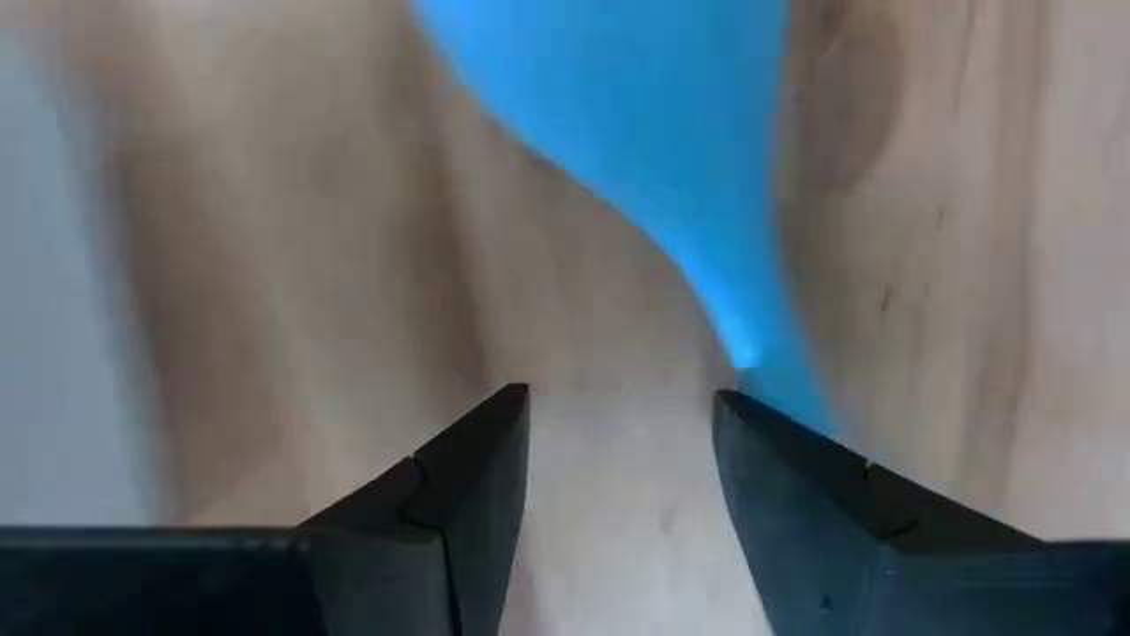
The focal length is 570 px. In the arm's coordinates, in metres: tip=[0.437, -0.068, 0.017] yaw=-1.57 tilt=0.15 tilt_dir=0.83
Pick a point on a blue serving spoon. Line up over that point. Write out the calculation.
Blue serving spoon: pixel (629, 85)
Going straight down, the gripper lands at: (621, 416)
Gap right in the picture ≈ 0.000 m
Gap up in the picture ≈ 0.060 m
Picture right, in the arm's axes = (cos(yaw), sin(yaw)) = (cos(-1.57), sin(-1.57)) = (0.001, -1.000)
Picture up, in the arm's axes = (-sin(yaw), cos(yaw)) = (1.000, 0.001)
Move = gap right × picture right + gap up × picture up = 0.000 × (0.001, -1.000) + 0.060 × (1.000, 0.001) = (0.060, 0.000) m
New position = tip + move = (0.437, -0.068) + (0.060, 0.000) = (0.497, -0.068) m
Length of the move = √(0.060² + 0.000²) = 0.060 m
Lined up already (within 0.02 m)? 0.060 ≥ 0.02, so no
